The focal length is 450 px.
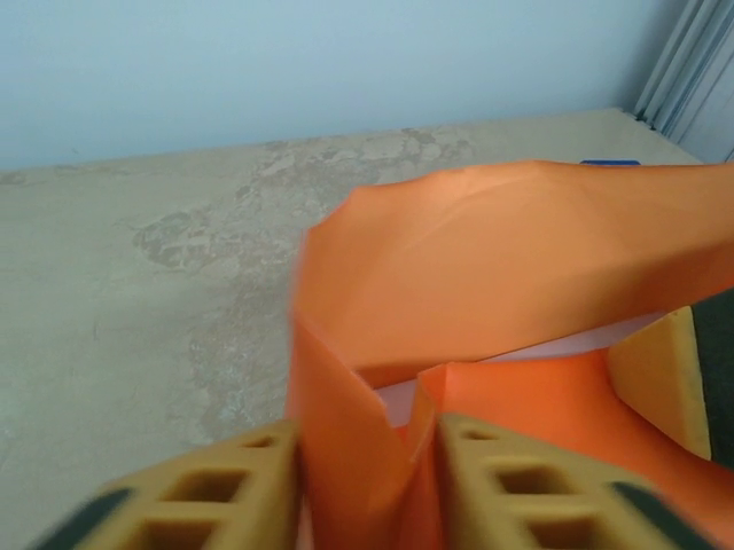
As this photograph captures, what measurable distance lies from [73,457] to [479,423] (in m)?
0.27

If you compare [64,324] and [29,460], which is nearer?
[29,460]

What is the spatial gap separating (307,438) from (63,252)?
0.38 m

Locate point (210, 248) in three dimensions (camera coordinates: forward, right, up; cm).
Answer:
(38.7, -13.2, 2.1)

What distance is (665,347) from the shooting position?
0.366 feet

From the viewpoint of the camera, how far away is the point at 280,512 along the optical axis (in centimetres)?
6.6

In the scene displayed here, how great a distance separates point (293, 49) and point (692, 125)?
22.71 inches

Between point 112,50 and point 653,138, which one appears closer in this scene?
point 112,50

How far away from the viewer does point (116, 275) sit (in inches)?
14.10

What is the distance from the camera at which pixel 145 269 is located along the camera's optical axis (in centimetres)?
36.4

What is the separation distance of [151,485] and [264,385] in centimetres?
23.7

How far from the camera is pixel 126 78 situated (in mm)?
477

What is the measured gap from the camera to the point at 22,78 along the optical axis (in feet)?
1.47

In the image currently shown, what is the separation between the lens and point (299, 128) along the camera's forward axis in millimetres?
580

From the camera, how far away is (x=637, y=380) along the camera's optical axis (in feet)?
0.41

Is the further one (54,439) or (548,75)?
(548,75)

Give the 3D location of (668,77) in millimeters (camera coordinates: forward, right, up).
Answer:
(654, 452, 288)

